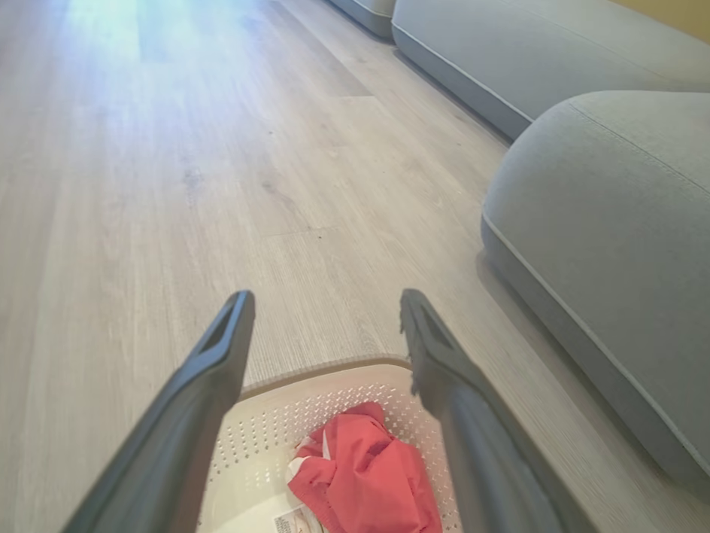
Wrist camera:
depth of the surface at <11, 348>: 49.5 centimetres
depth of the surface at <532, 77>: 101.6 centimetres
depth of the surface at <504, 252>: 65.8 centimetres
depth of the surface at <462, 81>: 126.4 centimetres
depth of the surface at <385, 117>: 118.0 centimetres
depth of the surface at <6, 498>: 38.5 centimetres
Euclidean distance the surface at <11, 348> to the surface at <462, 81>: 138.4 centimetres
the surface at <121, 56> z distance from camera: 119.9 centimetres
